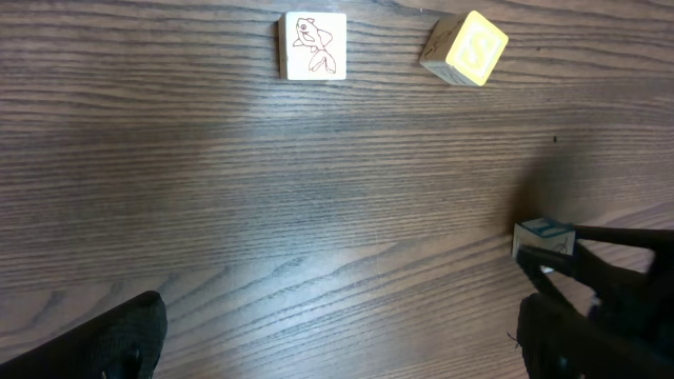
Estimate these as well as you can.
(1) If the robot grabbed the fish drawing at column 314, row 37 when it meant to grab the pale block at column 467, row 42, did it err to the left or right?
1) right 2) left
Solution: 2
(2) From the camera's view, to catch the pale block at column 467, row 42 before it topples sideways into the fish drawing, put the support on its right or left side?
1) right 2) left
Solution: 2
